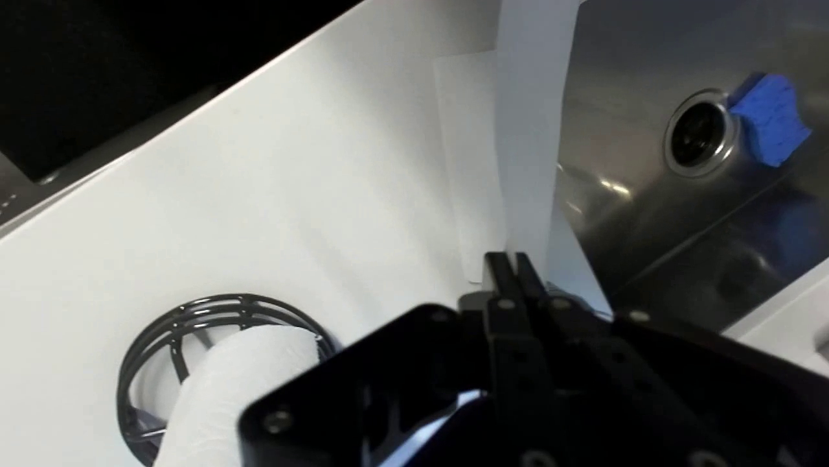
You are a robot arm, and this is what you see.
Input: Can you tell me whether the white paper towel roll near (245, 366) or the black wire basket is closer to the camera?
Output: The white paper towel roll.
